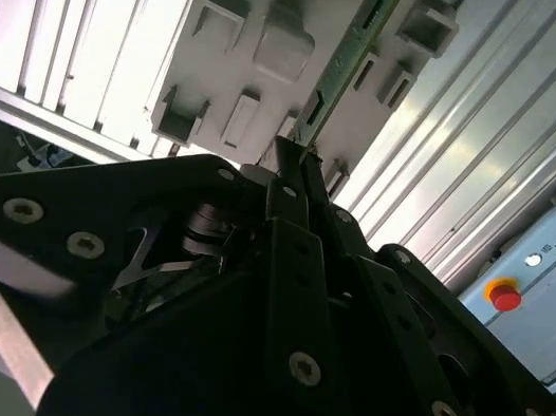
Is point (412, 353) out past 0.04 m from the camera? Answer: yes
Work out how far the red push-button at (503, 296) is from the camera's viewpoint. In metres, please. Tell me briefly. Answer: That's 0.462 m.
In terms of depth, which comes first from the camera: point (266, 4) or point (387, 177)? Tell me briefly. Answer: Point (266, 4) is nearer.
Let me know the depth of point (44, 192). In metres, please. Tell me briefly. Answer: Close to 0.078 m.
